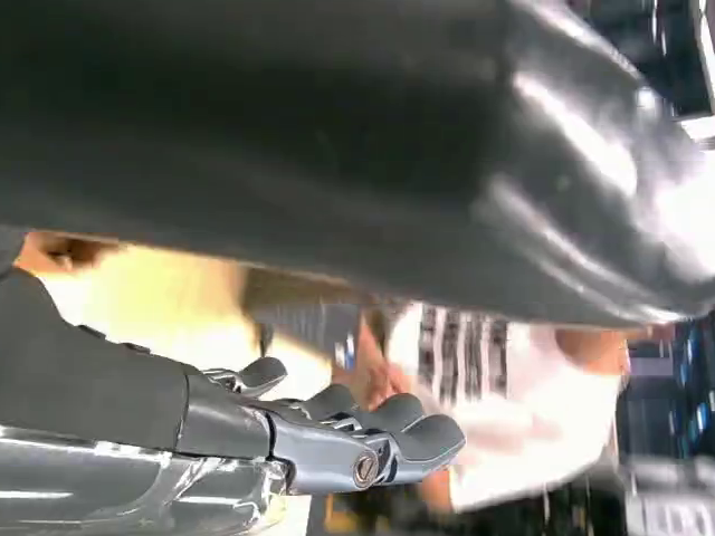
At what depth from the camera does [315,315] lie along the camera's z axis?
2.039ft

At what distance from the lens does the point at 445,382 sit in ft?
3.04

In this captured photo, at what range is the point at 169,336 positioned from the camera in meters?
0.44

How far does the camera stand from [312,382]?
2.087 feet

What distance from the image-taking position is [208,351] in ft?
1.58

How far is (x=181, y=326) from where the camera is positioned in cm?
45.5

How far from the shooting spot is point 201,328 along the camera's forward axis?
47.5 centimetres

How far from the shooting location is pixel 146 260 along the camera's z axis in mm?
424
